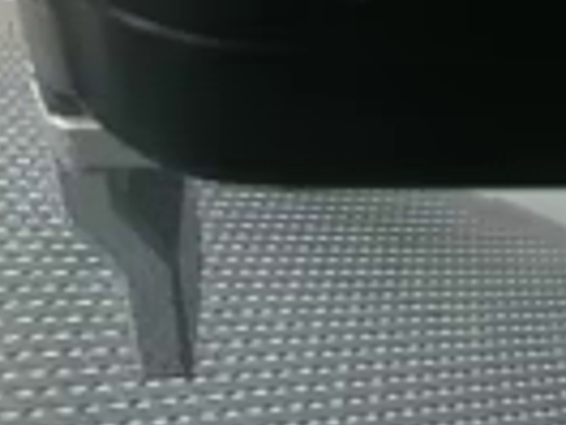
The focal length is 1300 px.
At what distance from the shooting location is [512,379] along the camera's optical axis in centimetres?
77.4

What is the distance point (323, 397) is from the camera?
67.2 cm

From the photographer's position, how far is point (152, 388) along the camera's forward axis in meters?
0.616

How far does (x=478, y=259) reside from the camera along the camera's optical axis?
0.939 meters

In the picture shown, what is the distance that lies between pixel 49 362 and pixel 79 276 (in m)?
0.093

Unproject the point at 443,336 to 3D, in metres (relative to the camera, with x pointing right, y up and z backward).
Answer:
(0.099, -0.076, -0.793)

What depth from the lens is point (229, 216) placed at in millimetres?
841

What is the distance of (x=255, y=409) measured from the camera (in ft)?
2.084

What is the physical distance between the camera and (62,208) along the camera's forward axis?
75.9cm

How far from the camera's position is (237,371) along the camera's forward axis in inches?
26.16

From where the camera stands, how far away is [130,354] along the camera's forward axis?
0.639m

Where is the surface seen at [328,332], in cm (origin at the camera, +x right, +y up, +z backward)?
(2.6, -6.9, -73.9)

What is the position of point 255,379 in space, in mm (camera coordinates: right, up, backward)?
(-14, -85, -661)
